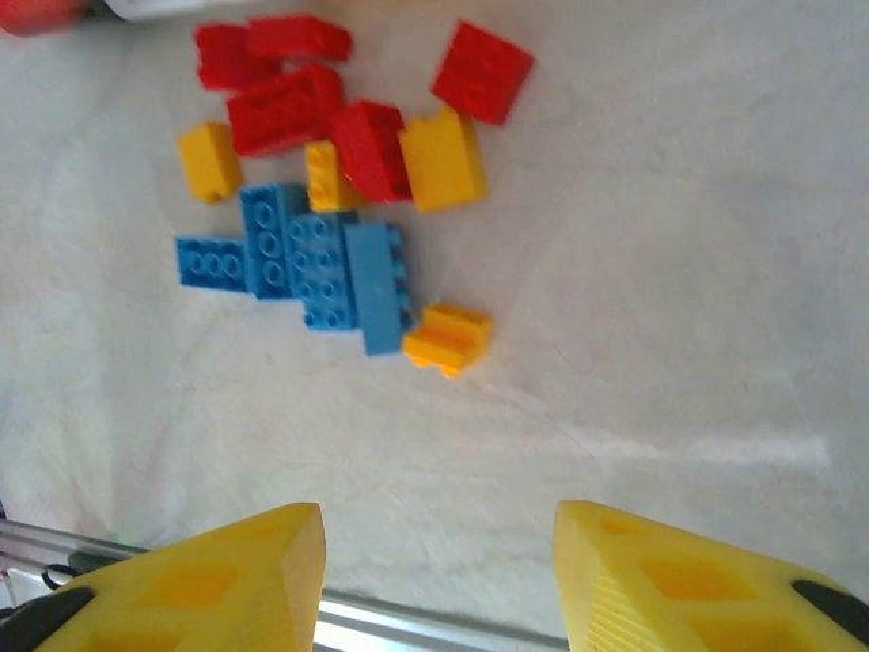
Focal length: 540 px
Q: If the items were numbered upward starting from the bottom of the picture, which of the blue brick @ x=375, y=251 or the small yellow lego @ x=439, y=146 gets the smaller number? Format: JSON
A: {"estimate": "the blue brick"}
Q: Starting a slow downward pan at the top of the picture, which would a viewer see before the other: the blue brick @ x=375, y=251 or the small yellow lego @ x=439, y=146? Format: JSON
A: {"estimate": "the small yellow lego"}
